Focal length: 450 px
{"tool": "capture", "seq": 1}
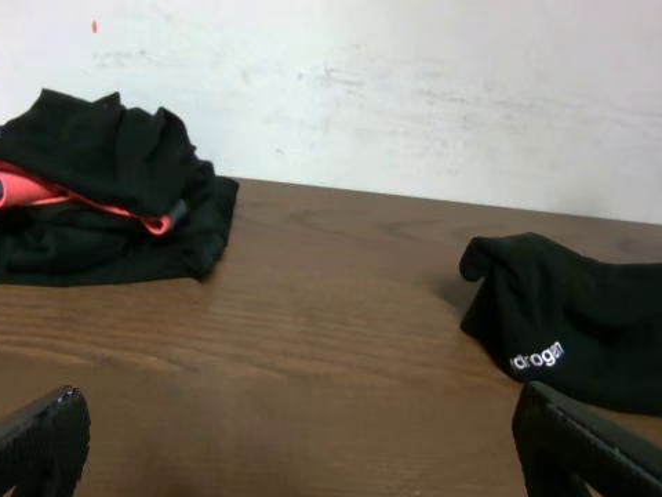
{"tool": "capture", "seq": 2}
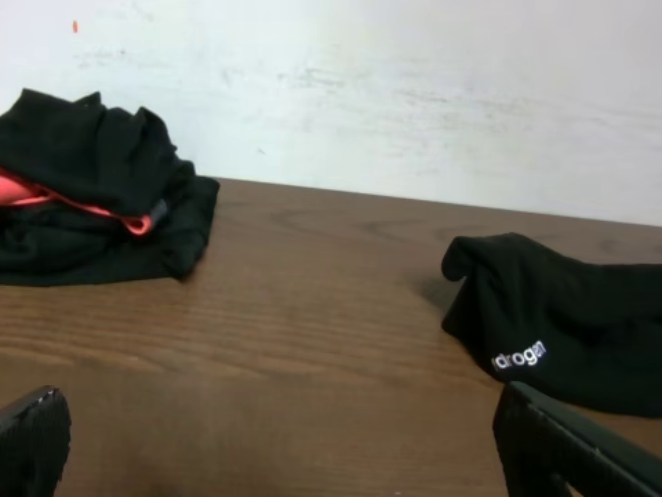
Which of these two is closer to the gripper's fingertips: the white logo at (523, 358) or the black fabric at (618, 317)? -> The white logo.
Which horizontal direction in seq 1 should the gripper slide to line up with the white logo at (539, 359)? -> Right.
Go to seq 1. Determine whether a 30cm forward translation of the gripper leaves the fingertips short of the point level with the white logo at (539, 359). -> No.
